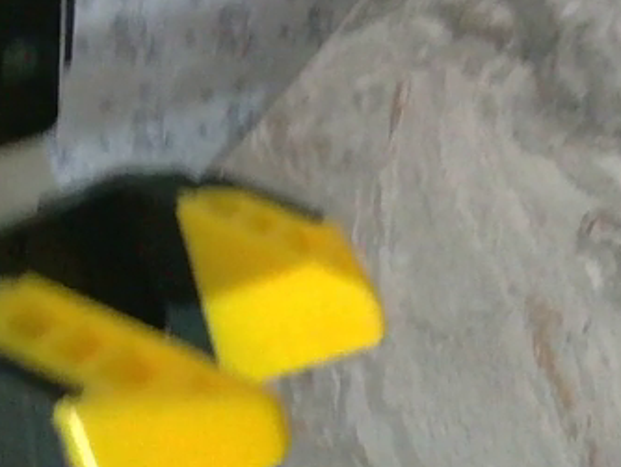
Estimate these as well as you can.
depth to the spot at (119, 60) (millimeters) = 628
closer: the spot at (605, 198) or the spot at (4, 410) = spot at (4, 410)
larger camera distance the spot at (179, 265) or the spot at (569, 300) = spot at (569, 300)
